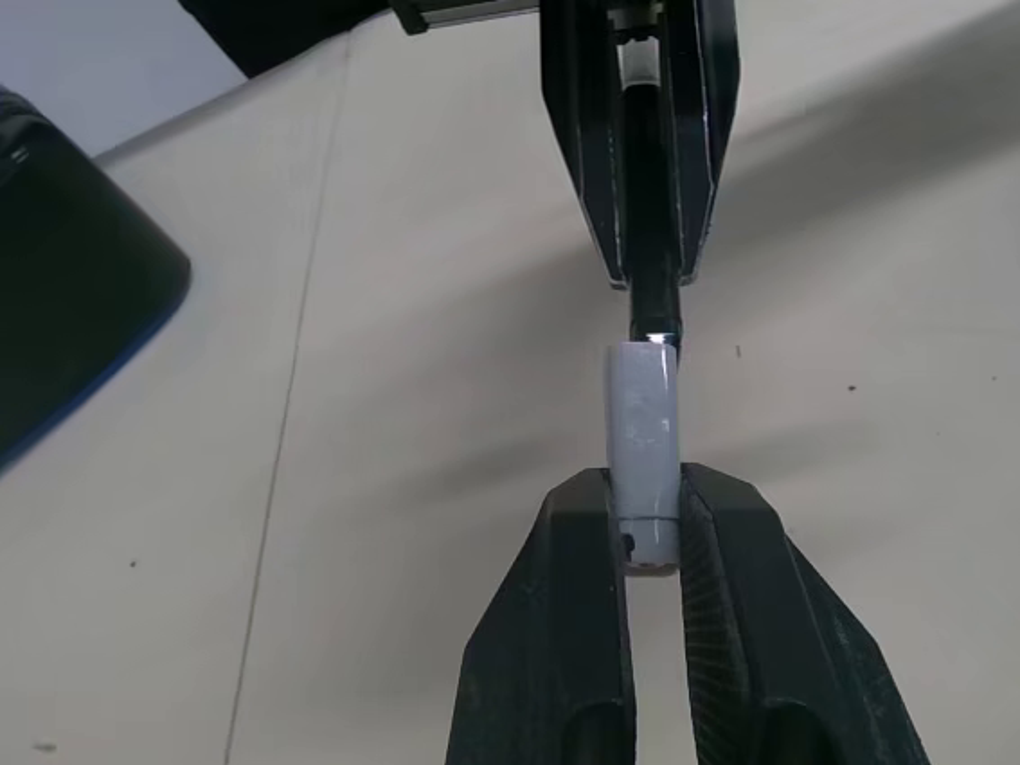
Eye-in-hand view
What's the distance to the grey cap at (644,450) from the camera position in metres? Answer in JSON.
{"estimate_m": 0.094}

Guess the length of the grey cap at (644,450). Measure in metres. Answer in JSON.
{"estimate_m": 0.032}

